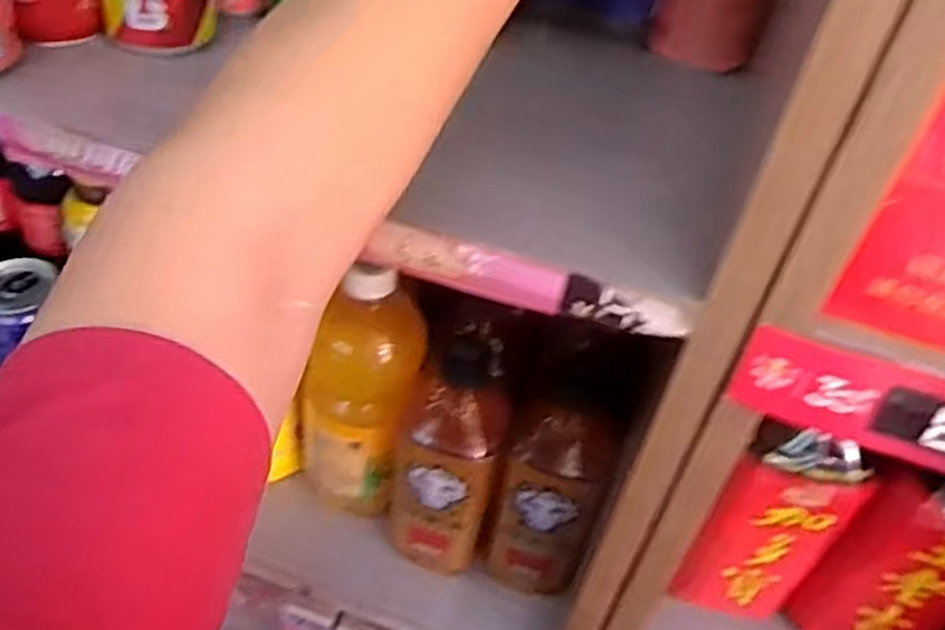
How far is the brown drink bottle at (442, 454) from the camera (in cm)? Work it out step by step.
Edges: (476, 336), (417, 564)
Real size ≈ 15.0 cm
Size in pixels = √((476 - 417)² + (564 - 336)²) = 236 px
Focal length ≈ 850 px
Depth = focal length · real size / size in pixels = 850 · 15.0 / 236 = 54.0 cm
